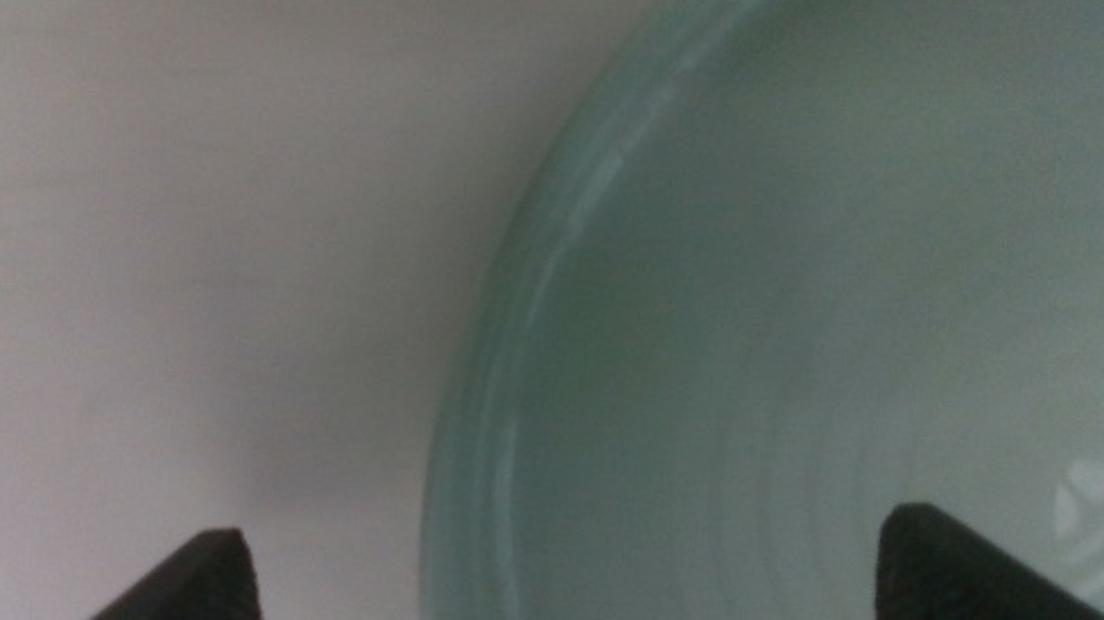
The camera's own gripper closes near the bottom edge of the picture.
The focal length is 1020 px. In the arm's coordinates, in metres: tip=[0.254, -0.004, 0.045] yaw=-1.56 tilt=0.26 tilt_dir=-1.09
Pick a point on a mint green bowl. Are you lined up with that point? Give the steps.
Mint green bowl: at (876, 286)
Going straight down, the gripper lands at: (522, 506)
Error right in the image ~ 0.052 m
Error up in the image ~ 0.029 m
Image right, in the arm's axes = (cos(yaw), sin(yaw)) = (cos(-1.56), sin(-1.56)) = (0.011, -1.000)
Image up, in the arm's axes = (-sin(yaw), cos(yaw)) = (1.000, 0.011)
Move = error right * image right + error up * image up = 0.052 * (0.011, -1.000) + 0.029 * (1.000, 0.011) = (0.030, -0.052) m
Goal = tip + move = (0.254, -0.004) + (0.030, -0.052) = (0.284, -0.056) m
Distance to move = sqrt(0.030**2 + (-0.052)**2) = 0.060 m
Lined up (within 0.02 m)? 0.060 >= 0.02, so no
